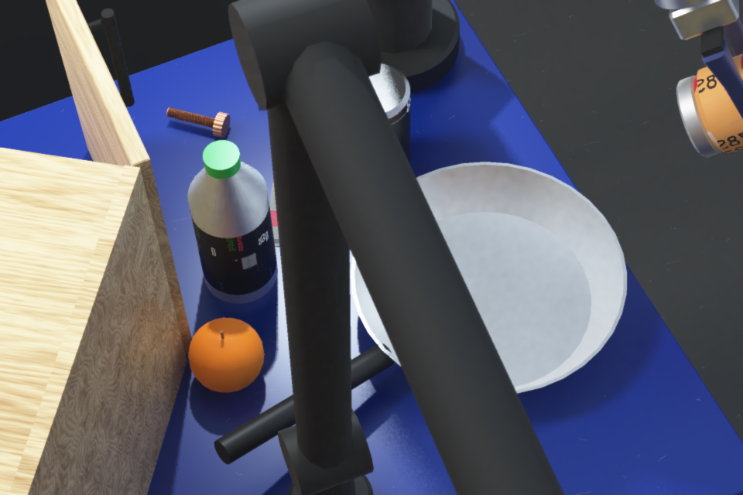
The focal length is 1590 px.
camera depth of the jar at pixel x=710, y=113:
4 feet
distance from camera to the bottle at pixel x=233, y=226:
4 feet
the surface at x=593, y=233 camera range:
5 feet
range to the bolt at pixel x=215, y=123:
5 feet
